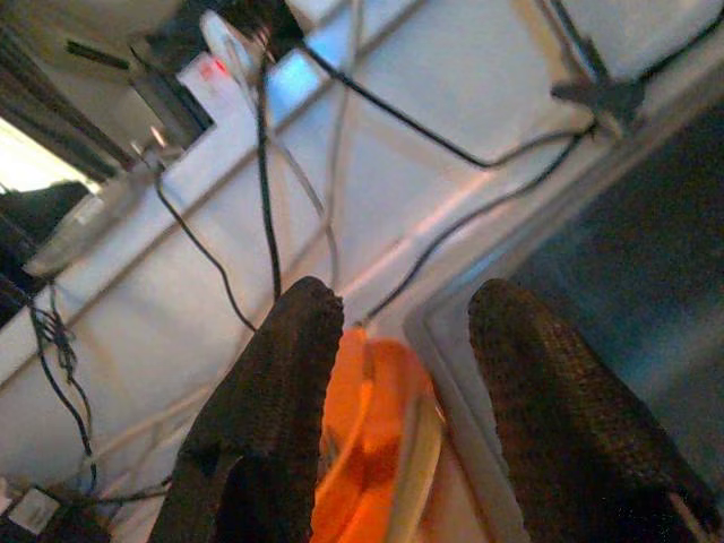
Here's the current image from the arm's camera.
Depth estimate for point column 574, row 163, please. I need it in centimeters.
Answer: Roughly 41.6cm.
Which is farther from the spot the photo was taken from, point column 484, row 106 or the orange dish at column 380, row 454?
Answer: Point column 484, row 106.
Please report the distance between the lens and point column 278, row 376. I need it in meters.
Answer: Roughly 0.071m.
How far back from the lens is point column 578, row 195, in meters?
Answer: Roughly 0.377m.
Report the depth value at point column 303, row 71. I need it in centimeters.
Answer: Roughly 38.0cm.
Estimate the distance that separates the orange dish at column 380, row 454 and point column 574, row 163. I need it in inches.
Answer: Roughly 12.4in.
